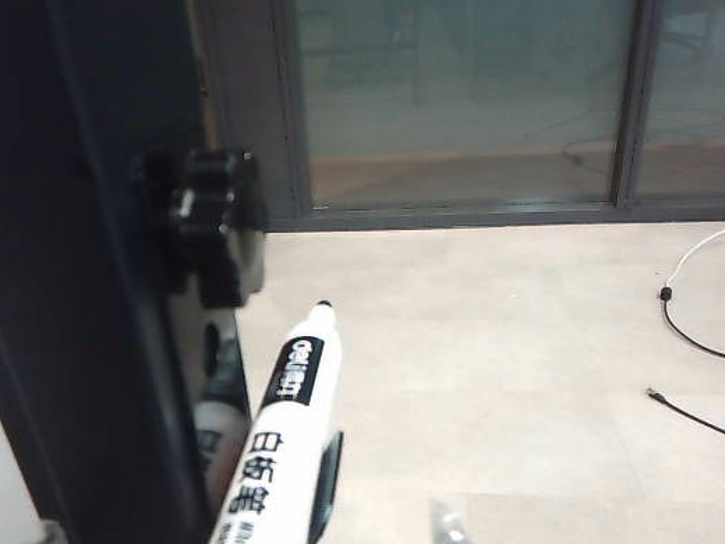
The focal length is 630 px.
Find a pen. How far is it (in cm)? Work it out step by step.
Pixel: (278, 466)
Edge pixels: (239, 462), (333, 496)
Apparent span = √((333 − 239)² + (496 − 462)²) = 100 px
Actual span ≈ 1.7 cm
Depth = focal length × actual span ÷ apparent span = 630 × 1.7 ÷ 100 = 10.7 cm
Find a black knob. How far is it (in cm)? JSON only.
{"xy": [208, 215], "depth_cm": 8.0}
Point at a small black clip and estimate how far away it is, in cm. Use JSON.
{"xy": [326, 487], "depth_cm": 11.1}
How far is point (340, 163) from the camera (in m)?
2.011
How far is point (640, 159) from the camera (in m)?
1.935
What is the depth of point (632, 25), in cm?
176.3
